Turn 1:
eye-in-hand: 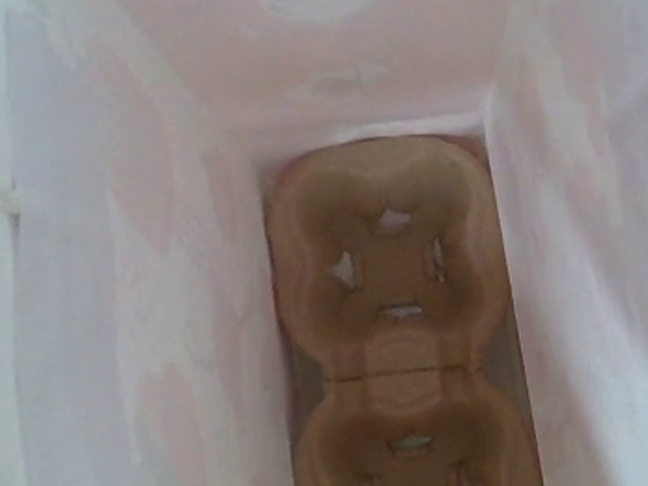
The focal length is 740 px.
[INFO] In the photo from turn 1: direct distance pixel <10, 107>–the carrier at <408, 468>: 25.6 centimeters
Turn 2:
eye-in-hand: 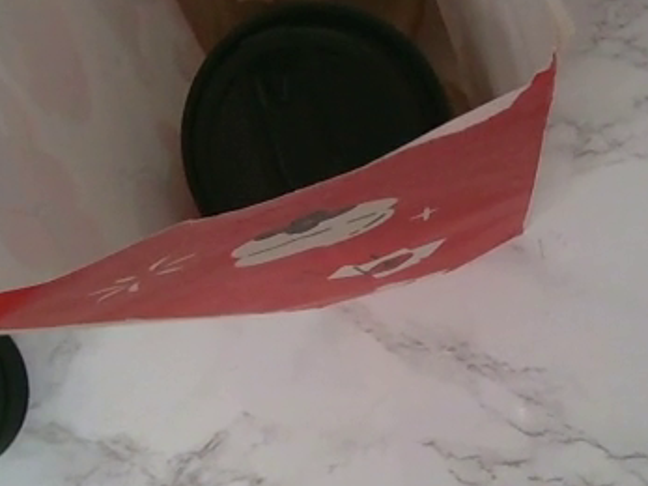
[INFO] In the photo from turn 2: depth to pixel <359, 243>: 19.6 centimeters
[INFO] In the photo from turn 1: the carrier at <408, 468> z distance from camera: 33.1 centimeters
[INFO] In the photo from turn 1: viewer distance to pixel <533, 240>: 25.4 centimeters
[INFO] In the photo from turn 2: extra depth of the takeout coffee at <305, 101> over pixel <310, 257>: 3.7 centimeters
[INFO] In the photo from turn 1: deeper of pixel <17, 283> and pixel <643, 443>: pixel <643, 443>
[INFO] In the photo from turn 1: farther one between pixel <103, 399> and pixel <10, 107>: pixel <103, 399>
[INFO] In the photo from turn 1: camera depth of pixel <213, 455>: 21.5 centimeters
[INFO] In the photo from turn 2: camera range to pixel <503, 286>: 34.5 centimeters
